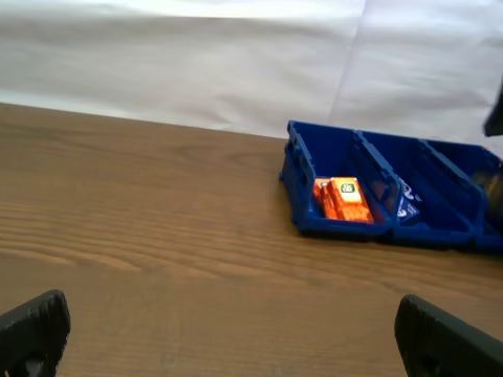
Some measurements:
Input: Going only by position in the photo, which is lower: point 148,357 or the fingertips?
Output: point 148,357
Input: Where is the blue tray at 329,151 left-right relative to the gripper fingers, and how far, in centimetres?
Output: right 12.5
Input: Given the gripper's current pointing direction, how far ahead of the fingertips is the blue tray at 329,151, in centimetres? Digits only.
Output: 40.3
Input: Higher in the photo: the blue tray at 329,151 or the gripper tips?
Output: the blue tray at 329,151
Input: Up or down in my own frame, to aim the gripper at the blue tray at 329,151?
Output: down
